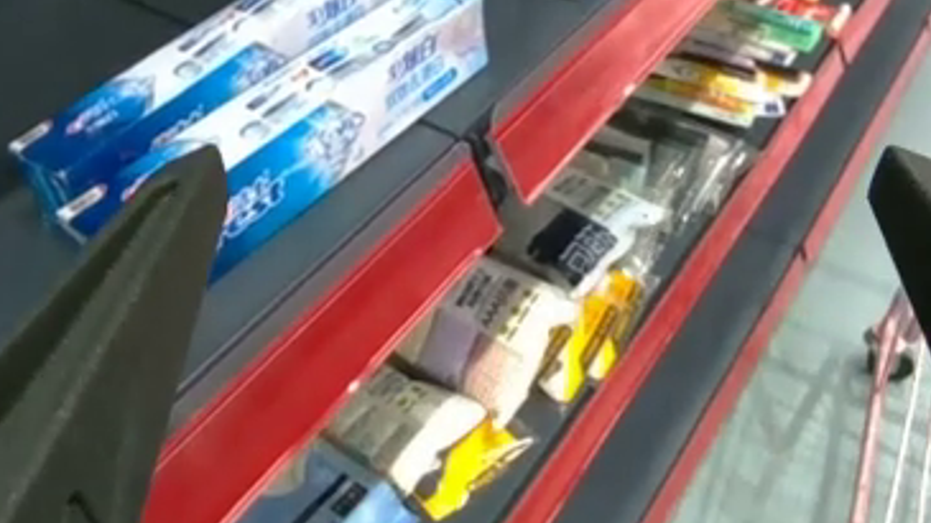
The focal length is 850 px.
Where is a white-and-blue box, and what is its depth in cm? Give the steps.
Position in the image: (297, 133)
Edges: (259, 88), (324, 192)
Apparent size = sqrt((324 - 259)^2 + (192 - 88)^2) = 123 px
Real size ≈ 4.7 cm
Distance = focal length * real size / apparent size = 850 * 4.7 / 123 = 32.5 cm
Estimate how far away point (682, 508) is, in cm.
121.4
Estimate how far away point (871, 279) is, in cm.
153.2
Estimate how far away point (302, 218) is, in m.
0.331
